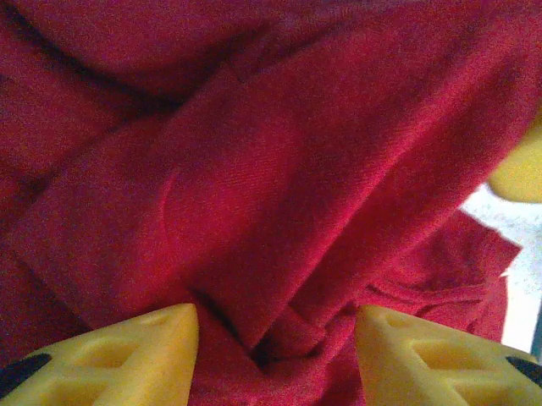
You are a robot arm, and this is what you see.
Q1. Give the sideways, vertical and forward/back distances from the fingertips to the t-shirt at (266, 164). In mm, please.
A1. left 3, then up 43, then forward 13

